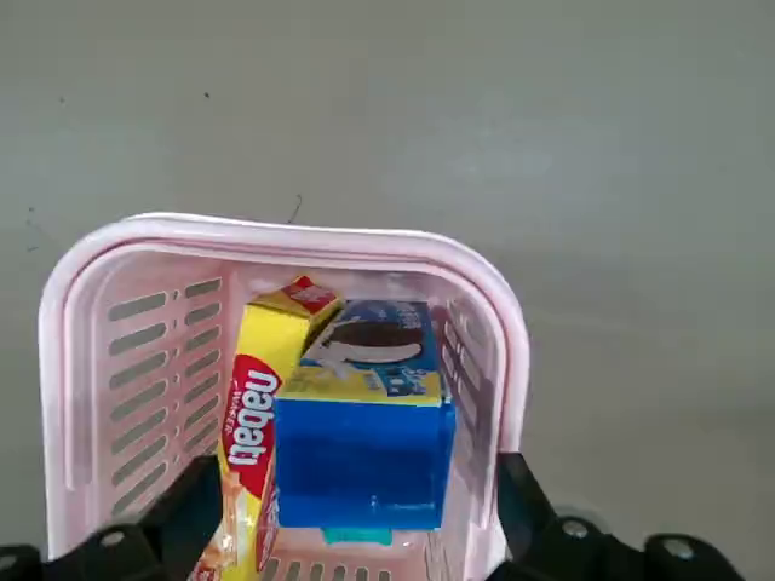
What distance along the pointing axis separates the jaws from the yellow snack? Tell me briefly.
That'd be 9.8 centimeters.
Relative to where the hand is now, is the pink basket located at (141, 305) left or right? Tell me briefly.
Easy: left.
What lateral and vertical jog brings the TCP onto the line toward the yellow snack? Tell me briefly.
Just 4.9 centimeters left and 2.9 centimeters up.
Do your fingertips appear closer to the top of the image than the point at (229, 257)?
No.
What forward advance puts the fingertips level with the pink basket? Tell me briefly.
The pink basket is 8.3 centimeters ahead.
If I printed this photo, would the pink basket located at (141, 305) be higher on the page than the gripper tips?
Yes.
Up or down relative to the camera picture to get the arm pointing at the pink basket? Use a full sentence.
It has to go up to point at the pink basket.
